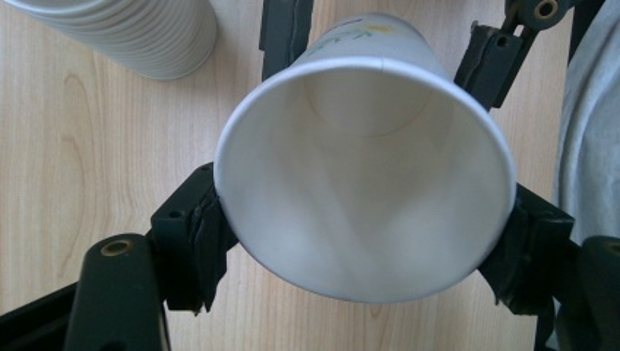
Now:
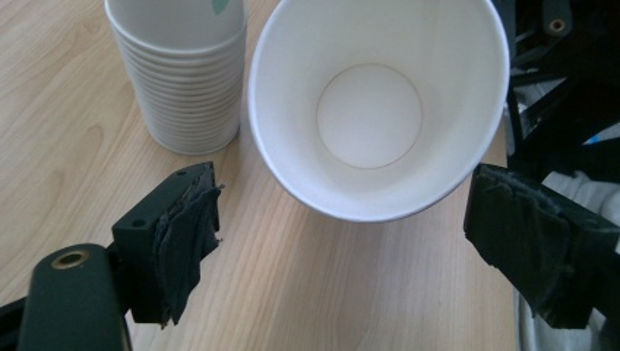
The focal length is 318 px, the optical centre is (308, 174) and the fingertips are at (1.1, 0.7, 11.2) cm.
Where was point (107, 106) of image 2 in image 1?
[66, 45]
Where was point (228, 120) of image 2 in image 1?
[204, 30]
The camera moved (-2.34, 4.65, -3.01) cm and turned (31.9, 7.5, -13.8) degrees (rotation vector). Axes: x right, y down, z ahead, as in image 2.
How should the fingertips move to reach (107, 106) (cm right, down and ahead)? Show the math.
Same point in image 1: (66, 45)
Lens distortion: small
Corrected for the turn = (66, 45) rotated by (-31.9, -7.5, 13.8) degrees = (44, 166)
Disparity in x = 44 - 107 = -63 px
Pixels from centre = 44 - 308 = -264 px
Depth = (focal length * move right - pixels from centre * move ahead) / disparity = (318 * (-2.34) - (-264) * (-3.01)) / (-63) = (-744.12 - 794.64) / (-63) = -1538.76 / (-63) = 24.4 cm
Right of the camera ≈ -15.6 cm
Down from the camera ≈ -5.3 cm
Offset = (right, down, depth) - fingertips = (-15.6, -5.3, 24.4) - (1.1, 0.7, 11.2) = (-16.7, -6.0, 13.2) cm
Between the fingers? no
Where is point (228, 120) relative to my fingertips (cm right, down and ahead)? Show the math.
Same point in image 1: (204, 30)
Lens distortion: small
Corrected for the turn = (204, 30) rotated by (-31.9, -7.5, 13.8) degrees = (184, 189)
Disparity in y = 189 - 120 = 69 px
Pixels from centre = 189 - 174 = 15 px
Depth = (focal length * move down - pixels from centre * move ahead) / disparity = (318 * 4.65 - 15 * (-3.01)) / 69 = (1478.7 - (-45.15)) / 69 = 1523.85 / 69 = 22.1 cm
Right of the camera = (x - centre x) * depth / focal length = (228 - 308) * 22.1 / 318 = -5.6 cm
Down from the camera = (y - centre y) * depth / focal length = (120 - 174) * 22.1 / 318 = -3.8 cm
Offset = (right, down, depth) - fingertips = (-5.6, -3.8, 22.1) - (1.1, 0.7, 11.2) = (-6.7, -4.5, 10.9) cm
Between the fingers? no
